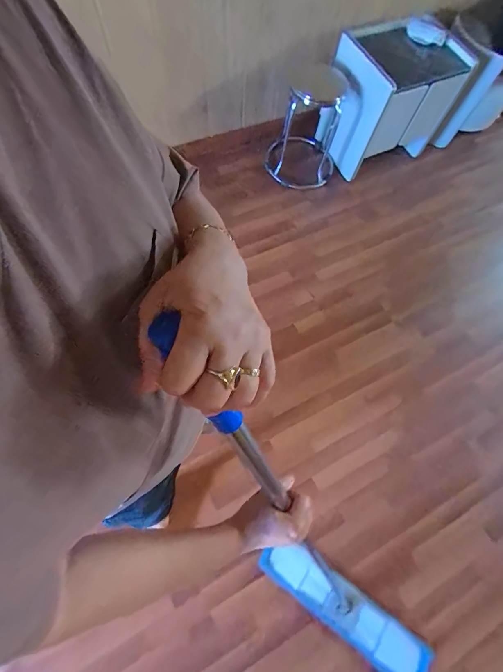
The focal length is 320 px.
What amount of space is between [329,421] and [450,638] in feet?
2.612

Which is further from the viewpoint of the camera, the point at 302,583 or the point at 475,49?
the point at 475,49

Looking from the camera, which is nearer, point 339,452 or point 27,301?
point 27,301

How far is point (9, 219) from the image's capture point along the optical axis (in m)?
0.176

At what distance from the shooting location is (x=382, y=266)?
1562mm

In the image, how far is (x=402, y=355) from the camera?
1.378 meters

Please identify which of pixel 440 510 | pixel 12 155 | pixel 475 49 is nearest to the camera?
pixel 12 155

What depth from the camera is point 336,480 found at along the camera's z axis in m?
1.255

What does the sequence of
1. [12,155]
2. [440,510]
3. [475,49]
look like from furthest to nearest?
[475,49]
[440,510]
[12,155]

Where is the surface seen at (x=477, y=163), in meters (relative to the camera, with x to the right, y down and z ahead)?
(1.203, -0.913, 1.702)

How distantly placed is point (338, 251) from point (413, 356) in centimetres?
61.4

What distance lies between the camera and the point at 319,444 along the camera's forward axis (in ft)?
4.163

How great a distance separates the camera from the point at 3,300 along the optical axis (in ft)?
0.588

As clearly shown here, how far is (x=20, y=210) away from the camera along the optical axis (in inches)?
7.05

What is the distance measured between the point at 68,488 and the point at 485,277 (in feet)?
6.305

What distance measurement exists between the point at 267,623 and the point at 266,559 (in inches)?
6.77

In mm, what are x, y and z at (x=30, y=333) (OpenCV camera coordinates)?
(-131, -2, 190)

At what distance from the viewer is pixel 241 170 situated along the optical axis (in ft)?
6.057

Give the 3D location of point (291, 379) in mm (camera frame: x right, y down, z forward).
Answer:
(167, 185, 1356)

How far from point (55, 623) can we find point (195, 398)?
0.816 feet

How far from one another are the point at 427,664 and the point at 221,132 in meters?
2.407

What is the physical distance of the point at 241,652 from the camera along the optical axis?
3.393 feet

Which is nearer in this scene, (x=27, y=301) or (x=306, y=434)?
(x=27, y=301)
